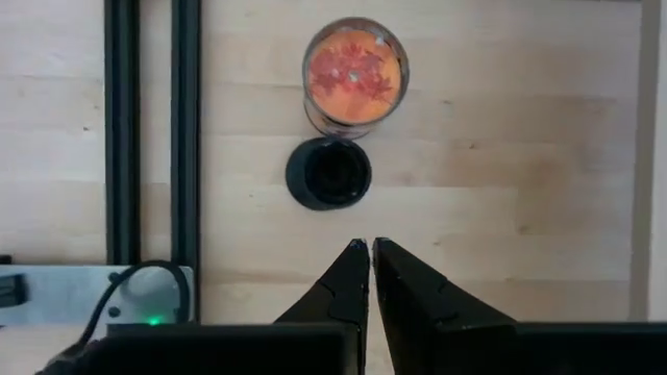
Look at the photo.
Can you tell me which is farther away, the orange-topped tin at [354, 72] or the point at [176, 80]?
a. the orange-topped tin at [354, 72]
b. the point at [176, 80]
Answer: b
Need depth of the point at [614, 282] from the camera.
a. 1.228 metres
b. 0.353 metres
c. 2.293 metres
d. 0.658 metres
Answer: b
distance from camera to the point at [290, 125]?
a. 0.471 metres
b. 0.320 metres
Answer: b
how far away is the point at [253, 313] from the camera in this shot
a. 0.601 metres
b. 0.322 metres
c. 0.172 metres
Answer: b
